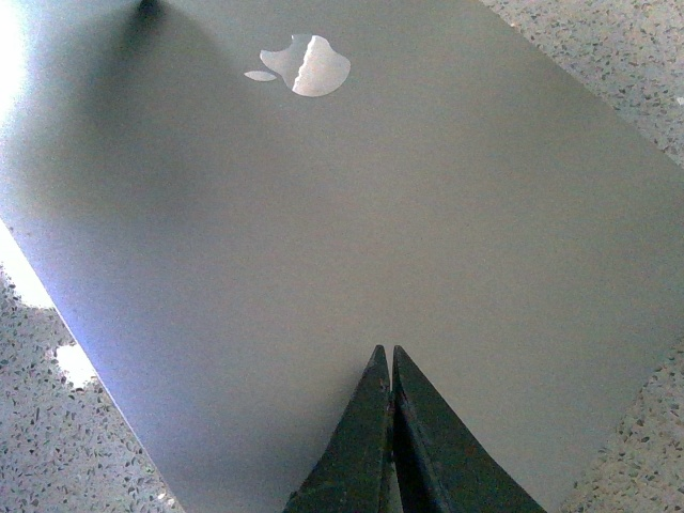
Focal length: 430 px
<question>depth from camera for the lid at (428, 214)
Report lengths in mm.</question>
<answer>That's 154 millimeters.</answer>
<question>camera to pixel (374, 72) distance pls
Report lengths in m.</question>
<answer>Close to 0.187 meters.</answer>
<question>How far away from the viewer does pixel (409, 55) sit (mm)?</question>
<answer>Maybe 195 millimeters.</answer>
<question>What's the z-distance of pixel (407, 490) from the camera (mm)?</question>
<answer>78 millimeters or so.</answer>
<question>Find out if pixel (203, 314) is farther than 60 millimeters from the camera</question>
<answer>yes</answer>
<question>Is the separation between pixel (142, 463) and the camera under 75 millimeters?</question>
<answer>no</answer>
